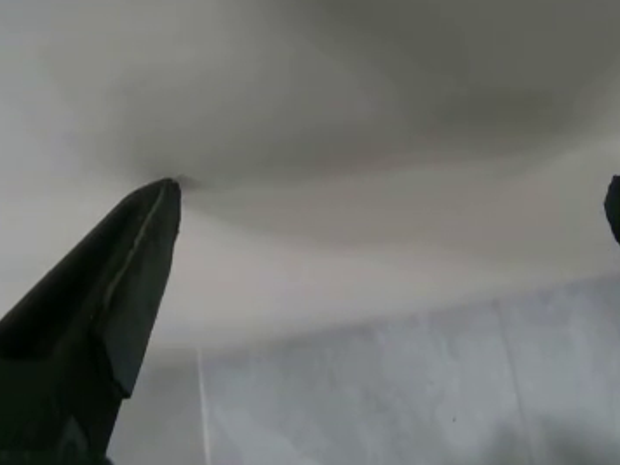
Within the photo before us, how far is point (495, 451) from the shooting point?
0.66 metres

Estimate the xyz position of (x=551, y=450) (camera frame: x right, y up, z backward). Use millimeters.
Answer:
(265, -239, -615)

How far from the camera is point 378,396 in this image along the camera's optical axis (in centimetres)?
77.1

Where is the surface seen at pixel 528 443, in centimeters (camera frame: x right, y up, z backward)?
(24.7, -23.7, -63.3)

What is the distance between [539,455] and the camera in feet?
2.05

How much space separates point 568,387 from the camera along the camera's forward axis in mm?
609

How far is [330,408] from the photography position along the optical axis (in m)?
0.82

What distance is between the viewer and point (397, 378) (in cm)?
75.4

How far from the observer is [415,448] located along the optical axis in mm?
727

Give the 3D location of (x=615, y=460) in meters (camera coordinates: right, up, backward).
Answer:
(0.315, -0.235, -0.571)

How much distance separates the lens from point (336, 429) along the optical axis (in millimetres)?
810

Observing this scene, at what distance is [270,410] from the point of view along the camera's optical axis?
0.89m

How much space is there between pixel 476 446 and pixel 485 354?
0.357 ft
